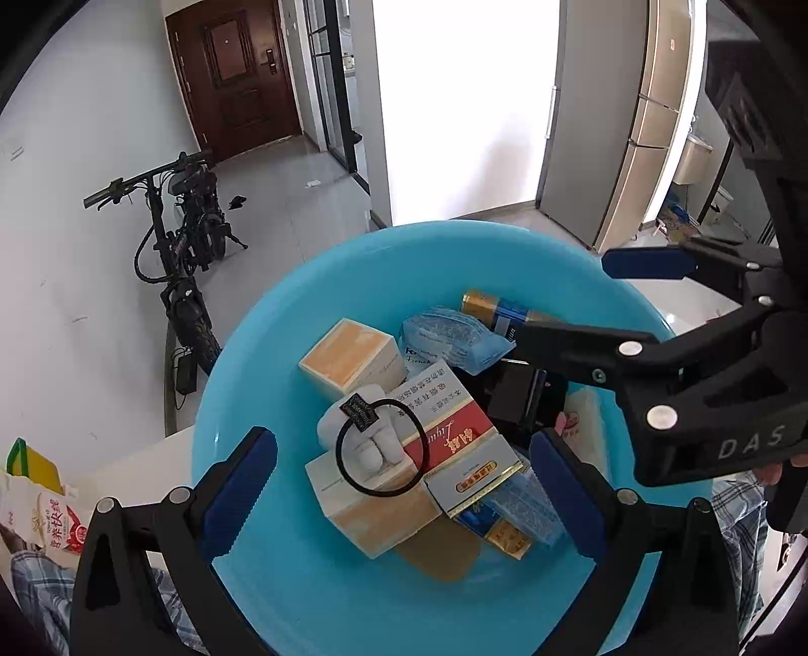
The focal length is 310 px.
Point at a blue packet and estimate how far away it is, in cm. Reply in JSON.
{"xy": [439, 333], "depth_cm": 21.6}
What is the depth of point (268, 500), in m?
0.148
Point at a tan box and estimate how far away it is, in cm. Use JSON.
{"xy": [354, 353], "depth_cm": 20.1}
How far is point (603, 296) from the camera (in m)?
0.193
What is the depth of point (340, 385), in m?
0.186
